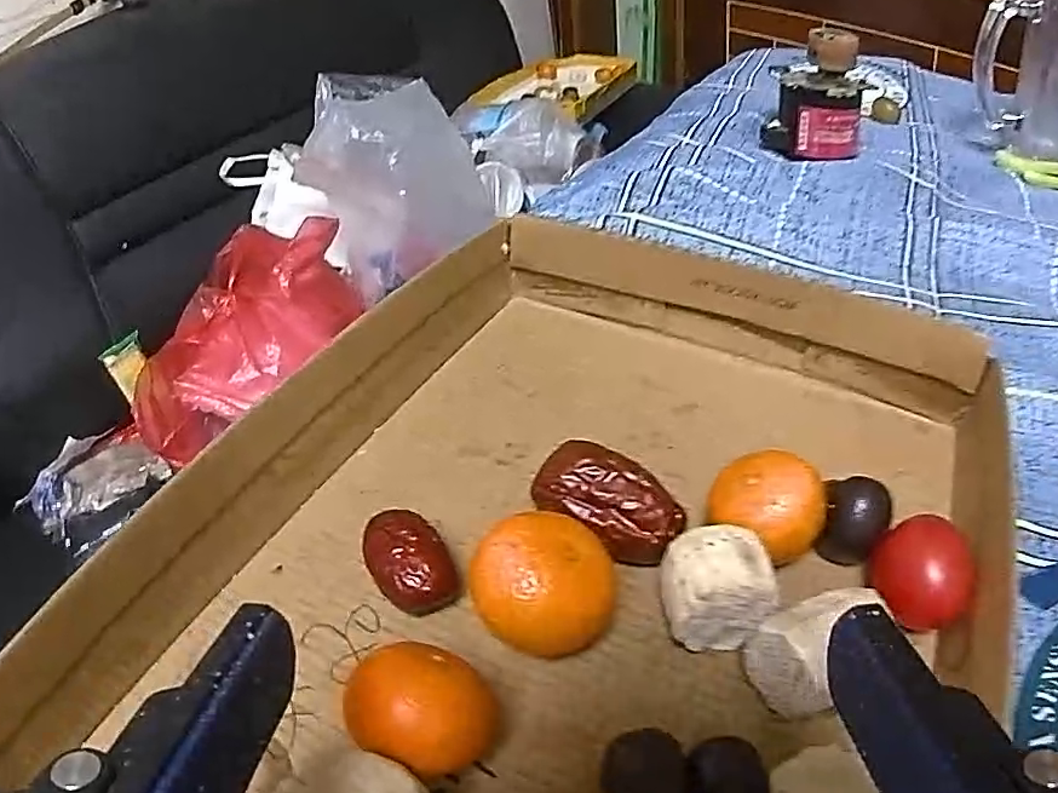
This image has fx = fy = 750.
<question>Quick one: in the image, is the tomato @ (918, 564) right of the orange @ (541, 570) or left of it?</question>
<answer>Right.</answer>
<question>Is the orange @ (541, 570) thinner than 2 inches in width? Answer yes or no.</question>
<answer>Yes.</answer>
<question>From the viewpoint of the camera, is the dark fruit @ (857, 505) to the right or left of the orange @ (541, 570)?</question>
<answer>Right.</answer>
